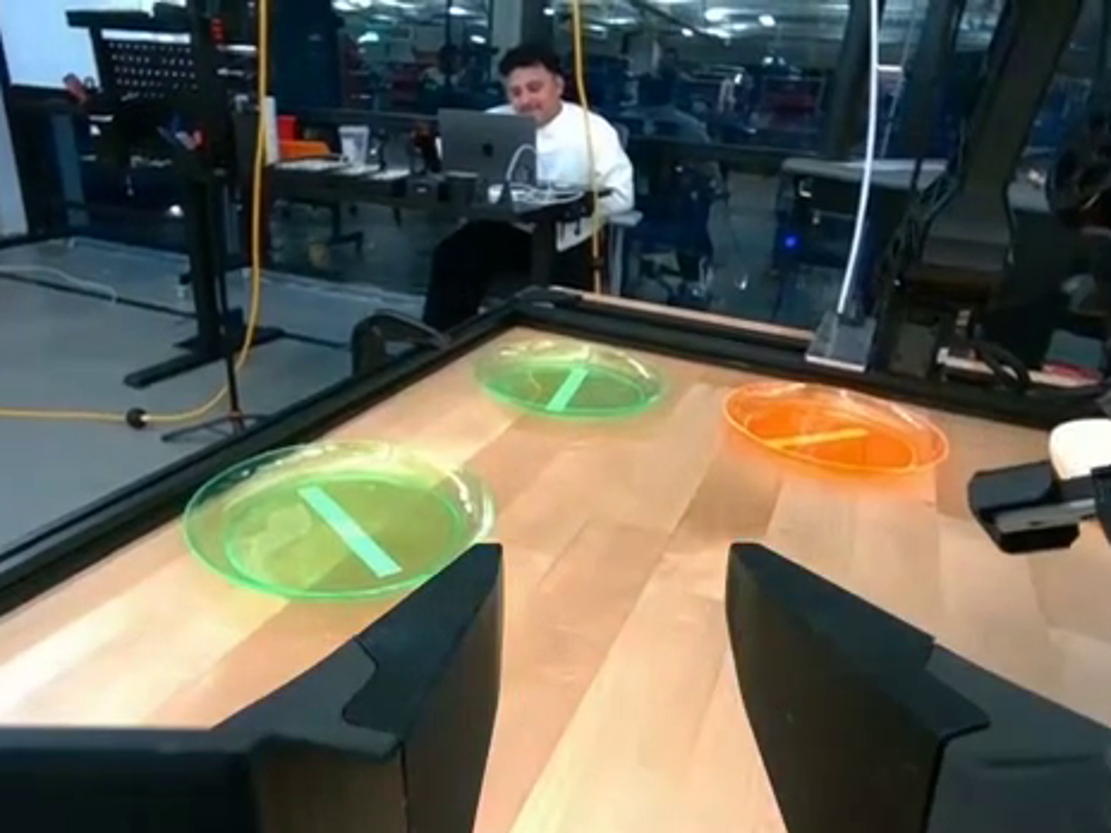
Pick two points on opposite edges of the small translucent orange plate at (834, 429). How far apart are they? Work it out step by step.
Actual span ~ 16.2 cm
Opposite edges: (725, 407), (946, 451)
Span in pixels = sqrt((946 - 725)**2 + (451 - 407)**2) = 225 px
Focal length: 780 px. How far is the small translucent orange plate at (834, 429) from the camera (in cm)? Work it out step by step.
Depth = focal length * actual span / span in pixels = 780 * 16.2 / 225 = 56.2 cm
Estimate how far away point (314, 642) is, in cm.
33.4
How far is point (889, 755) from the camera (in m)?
0.065
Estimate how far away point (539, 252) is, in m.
2.219
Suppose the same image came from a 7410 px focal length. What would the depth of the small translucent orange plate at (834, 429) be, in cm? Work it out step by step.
Depth = focal length * actual span / span in pixels = 7410 * 16.2 / 225 = 533.5 cm
